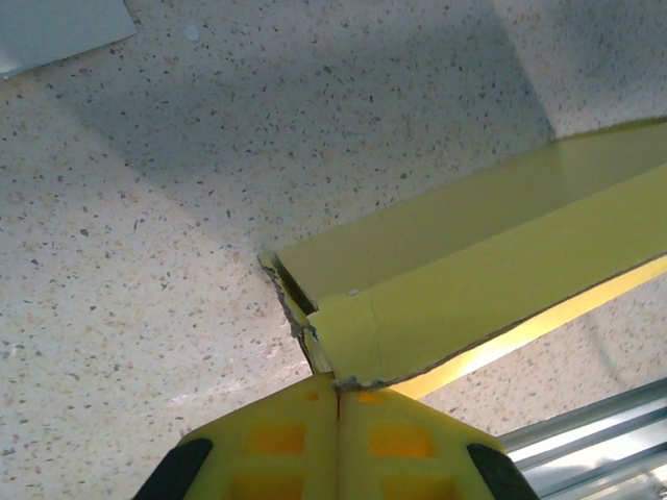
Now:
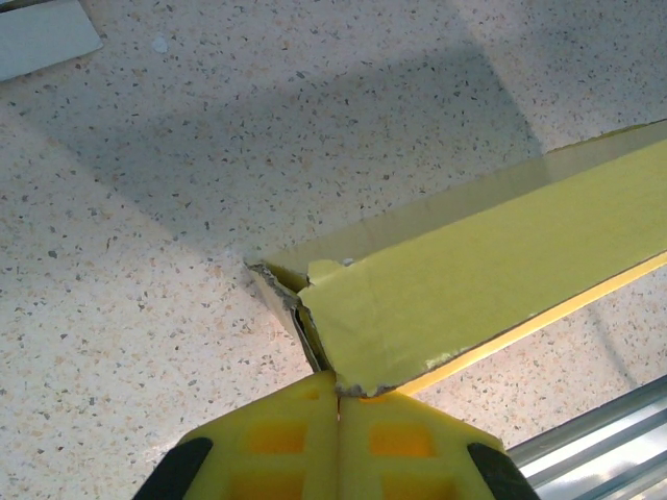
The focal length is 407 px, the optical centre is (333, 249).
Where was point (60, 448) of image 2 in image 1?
[88, 406]
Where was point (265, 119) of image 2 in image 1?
[290, 112]
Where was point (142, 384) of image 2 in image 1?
[161, 356]
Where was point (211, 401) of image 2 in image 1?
[223, 375]
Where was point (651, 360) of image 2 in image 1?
[643, 367]
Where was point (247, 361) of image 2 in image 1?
[258, 342]
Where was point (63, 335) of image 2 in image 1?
[92, 307]
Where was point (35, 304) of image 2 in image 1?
[68, 277]
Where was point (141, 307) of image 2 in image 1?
[163, 286]
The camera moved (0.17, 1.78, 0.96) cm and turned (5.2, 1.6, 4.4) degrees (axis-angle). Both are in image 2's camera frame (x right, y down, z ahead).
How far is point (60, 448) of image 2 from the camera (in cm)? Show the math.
Match in image 1: (88, 406)
Lens distortion: small
With the camera's turn undone = (88, 406) rotated by (-5.2, -1.6, -4.4) degrees = (76, 474)
Shift in y = 474 - 448 = 26 px
Pixels from centre = 474 - 249 = 225 px
Depth = (focal length × move down - pixels from centre × move ahead) / shift = (407 × 1.78 - 225 × 0.96) / 26 = (724.46 - 216) / 26 = 508.46 / 26 = 19.6 cm
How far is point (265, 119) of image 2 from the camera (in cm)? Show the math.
Match in image 1: (290, 112)
Lens distortion: small
With the camera's turn undone = (290, 112) rotated by (-5.2, -1.6, -4.4) degrees = (271, 156)
Shift in y = 156 - 119 = 37 px
Pixels from centre = 156 - 249 = -93 px
Depth = (focal length × move down - pixels from centre × move ahead) / shift = (407 × 1.78 - (-93) × 0.96) / 37 = (724.46 - (-89.28)) / 37 = 813.74 / 37 = 22.0 cm
